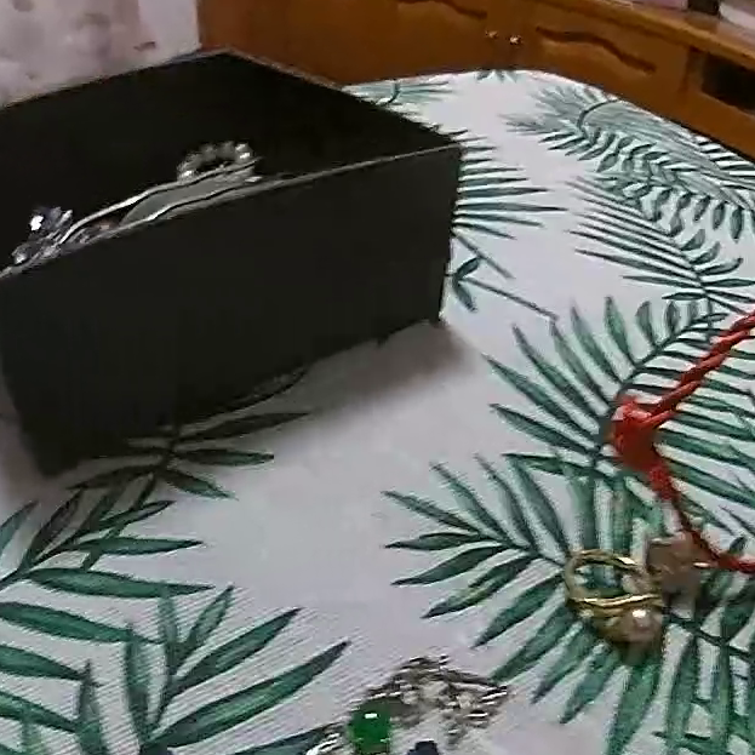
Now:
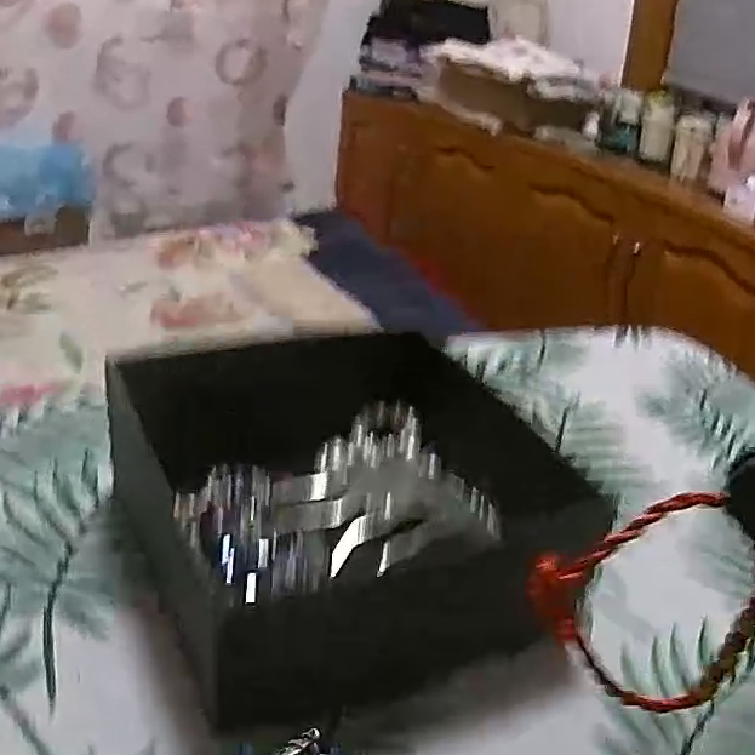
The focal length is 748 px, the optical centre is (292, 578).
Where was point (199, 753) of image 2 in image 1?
[28, 499]
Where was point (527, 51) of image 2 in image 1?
out of view
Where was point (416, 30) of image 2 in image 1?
out of view
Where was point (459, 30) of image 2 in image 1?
out of view
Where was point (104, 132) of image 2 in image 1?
out of view
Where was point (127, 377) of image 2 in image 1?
out of view
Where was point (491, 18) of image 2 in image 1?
out of view
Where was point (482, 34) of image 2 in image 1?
out of view
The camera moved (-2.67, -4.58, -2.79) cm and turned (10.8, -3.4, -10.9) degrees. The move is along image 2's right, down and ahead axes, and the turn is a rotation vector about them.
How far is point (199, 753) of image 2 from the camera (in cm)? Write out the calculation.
Match in image 1: (28, 499)
Lens distortion: too large to triangulate
Estimated depth: about 20.4 cm
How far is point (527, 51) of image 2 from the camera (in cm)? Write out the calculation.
Match in image 1: out of view, so can't triangulate
Estimated depth: about 149.7 cm
